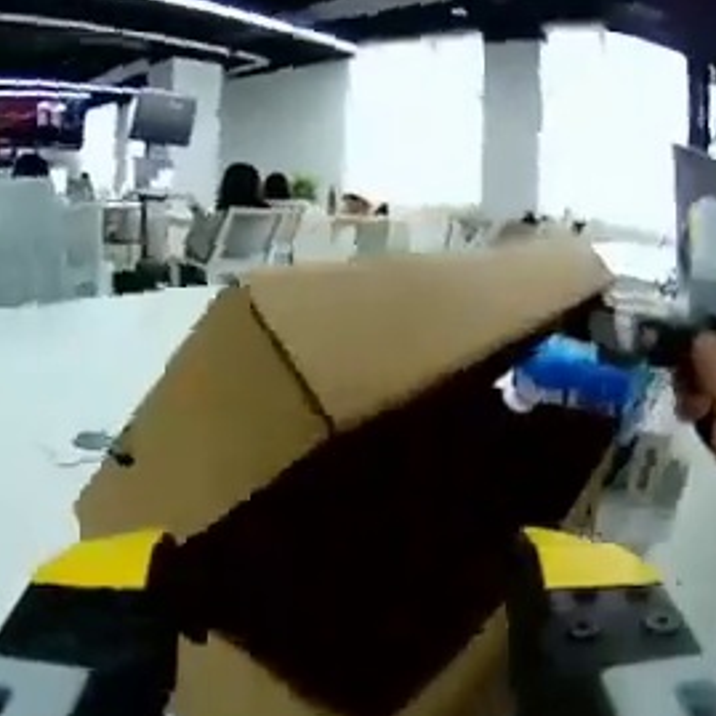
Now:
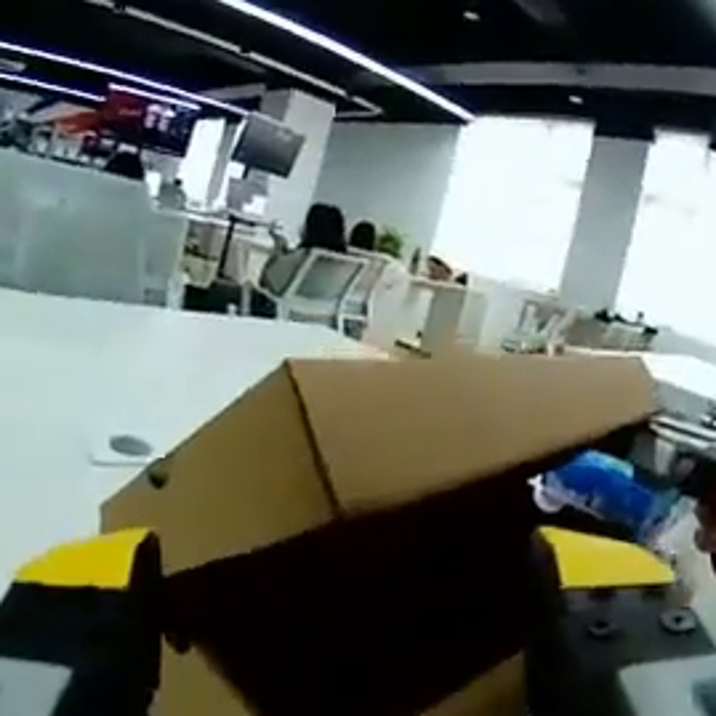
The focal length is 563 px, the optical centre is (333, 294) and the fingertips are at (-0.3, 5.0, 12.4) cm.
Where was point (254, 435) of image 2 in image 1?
[218, 365]
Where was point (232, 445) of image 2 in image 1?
[197, 383]
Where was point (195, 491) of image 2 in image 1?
[169, 445]
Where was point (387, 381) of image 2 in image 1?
[343, 287]
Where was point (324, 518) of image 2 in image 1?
[326, 436]
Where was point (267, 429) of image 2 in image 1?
[231, 356]
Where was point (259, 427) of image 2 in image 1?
[222, 355]
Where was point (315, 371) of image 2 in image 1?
[269, 286]
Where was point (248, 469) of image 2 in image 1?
[222, 403]
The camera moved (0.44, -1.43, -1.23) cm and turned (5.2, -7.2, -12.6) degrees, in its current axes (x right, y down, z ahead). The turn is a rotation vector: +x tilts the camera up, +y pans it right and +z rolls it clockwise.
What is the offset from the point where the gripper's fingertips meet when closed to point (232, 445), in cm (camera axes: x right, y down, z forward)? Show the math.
Same point in image 1: (197, 383)
Lens distortion: too large to triangulate
Estimated depth ≈ 14.0 cm
Right of the camera ≈ -2.6 cm
Down from the camera ≈ 3.9 cm
From the fingertips = (right, down, depth) − fingertips = (-2.6, 3.9, 14.0) − (-0.3, 5.0, 12.4) = (-2.3, -1.1, 1.6) cm
Between the fingers? no
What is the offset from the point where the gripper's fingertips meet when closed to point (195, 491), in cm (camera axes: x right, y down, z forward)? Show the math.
Same point in image 1: (169, 445)
Lens distortion: too large to triangulate
Estimated depth ≈ 14.8 cm
Right of the camera ≈ -3.9 cm
Down from the camera ≈ 5.5 cm
From the fingertips = (right, down, depth) − fingertips = (-3.9, 5.5, 14.8) − (-0.3, 5.0, 12.4) = (-3.6, 0.5, 2.4) cm
Between the fingers? no
